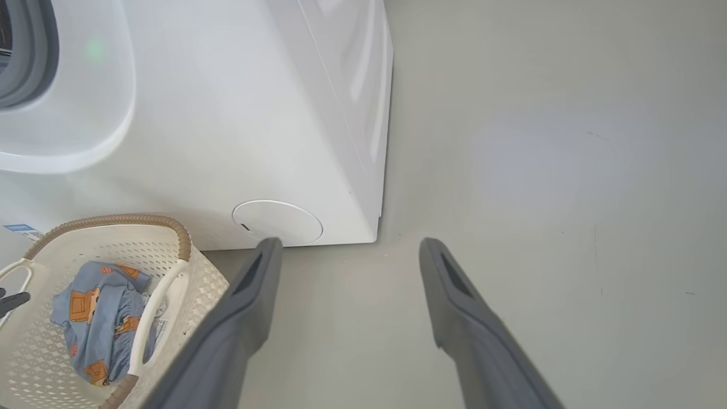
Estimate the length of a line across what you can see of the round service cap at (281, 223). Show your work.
Physical span: about 10.8 cm
Endpoints: (232, 211), (322, 233)
Span in the image = sqrt((322 - 232)^2 + (233 - 211)^2) = 93 px
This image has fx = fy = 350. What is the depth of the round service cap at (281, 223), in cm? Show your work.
Depth = focal length * physical span / span in the image = 350 * 10.8 / 93 = 40.6 cm
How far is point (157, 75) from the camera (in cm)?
25.3
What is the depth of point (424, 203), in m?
0.471
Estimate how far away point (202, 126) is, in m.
0.293
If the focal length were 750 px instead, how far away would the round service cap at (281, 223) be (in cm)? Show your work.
Depth = focal length * physical span / span in the image = 750 * 10.8 / 93 = 87.1 cm
